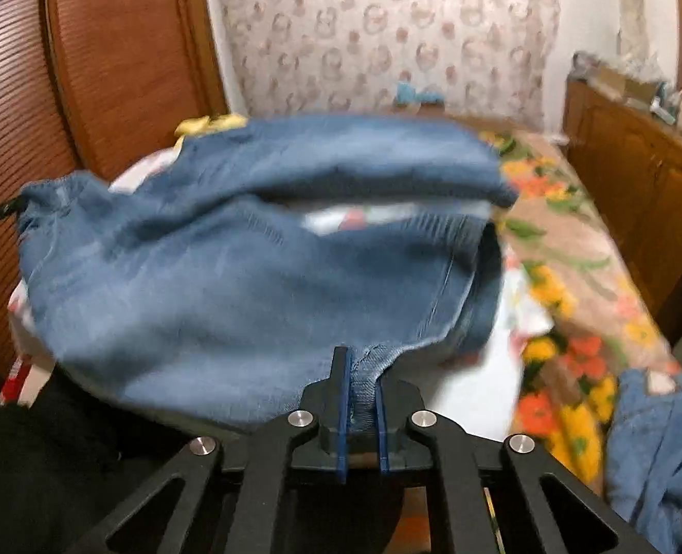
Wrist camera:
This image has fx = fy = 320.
What's the distance from my viewpoint to point (x=201, y=48) (centimetres)?
Answer: 134.4 cm
How far off is point (x=518, y=164) from whoever took this picture (centimetres)?
Answer: 91.4 cm
Work out how far point (x=309, y=431) is from the camera's viewpoint. Use centimetres.
Answer: 7.5 cm
Tell me the distance from the viewpoint to point (x=606, y=299). Use centimetres.
Answer: 47.2 cm
Roughly how far is point (x=155, y=481) from point (x=598, y=149) in the actual scene (centimetres)?
Answer: 211.8 cm
Does point (x=311, y=21) sit beyond the 79 cm mark from the camera? Return a boolean.
Answer: true
What distance is point (x=598, y=149) from the camera at (centimetres)?
Answer: 134.6 cm
